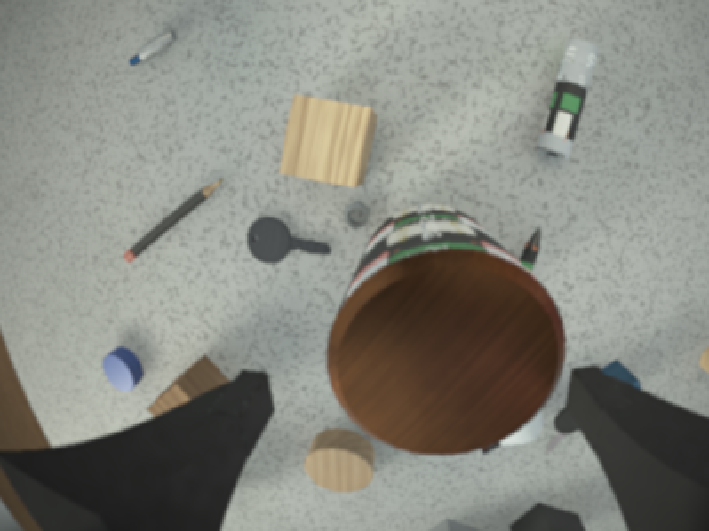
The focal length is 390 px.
**Question:** how far away is the cylinder at (x=340, y=460) from the camera in this shot
**Answer:** Around 23.3 cm.

**Question:** Is the camera more than 8 cm away from the battery at (x=567, y=98)? Return a boolean.
**Answer:** True

**Question:** camera to the point at (x=555, y=23) distance pls
**Answer:** 16.6 cm or so.

**Question:** How much farther from the viewer is the point at (x=349, y=496) than the key at (x=278, y=242)?
**Answer:** Something like 5.3 cm.

**Question:** Is the distance from the camera to the nut at (x=347, y=215) greater than the distance to the can at (x=443, y=338)? Return a boolean.
**Answer:** True

**Question:** Is the block at (x=327, y=141) nearer than 10 cm to the camera or not? Return a boolean.
**Answer:** False

